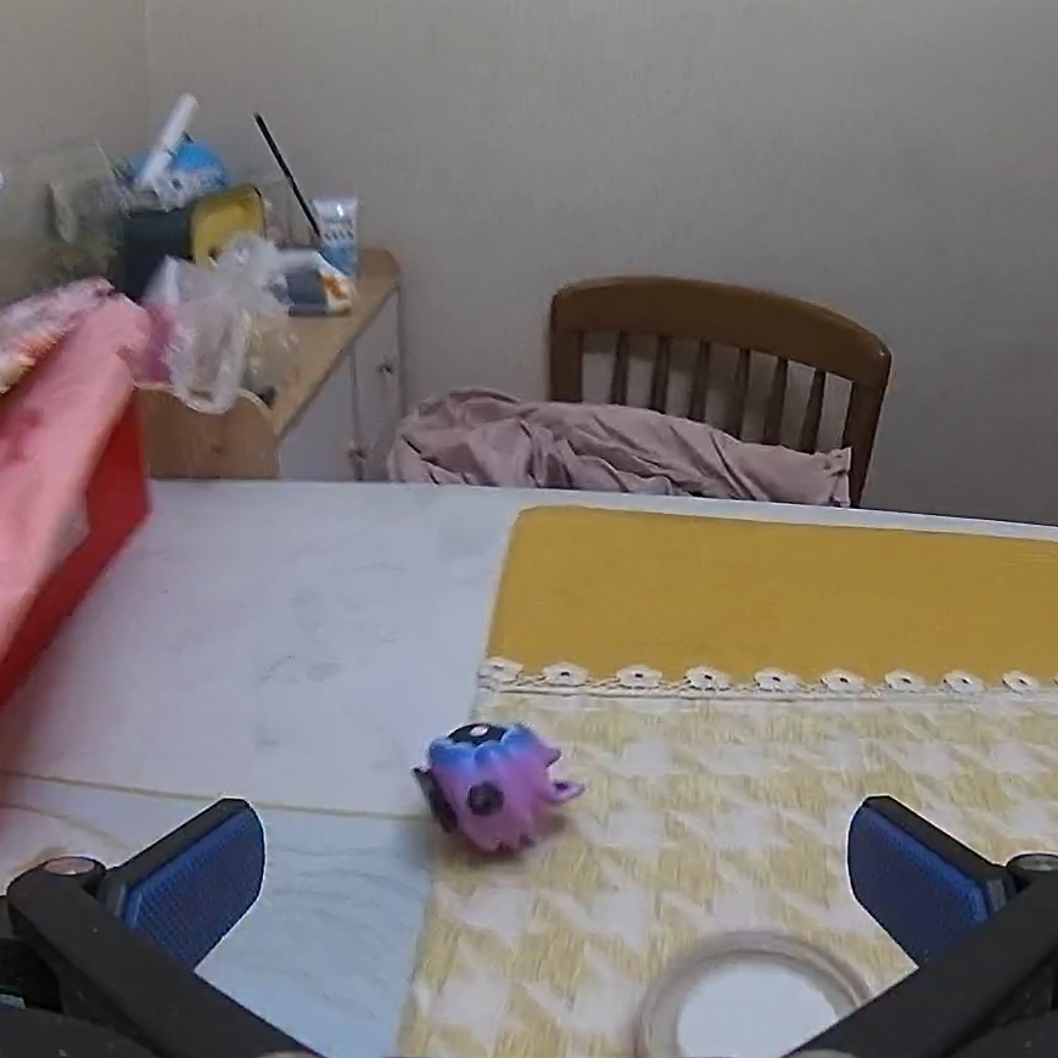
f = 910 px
Q: Planning a pinch grasp on the purple toy: how wide is it? No need to be exact.
A: About 2 inches
Q: camera to the purple toy distance pls
No need to be exact.
A: About 13 inches
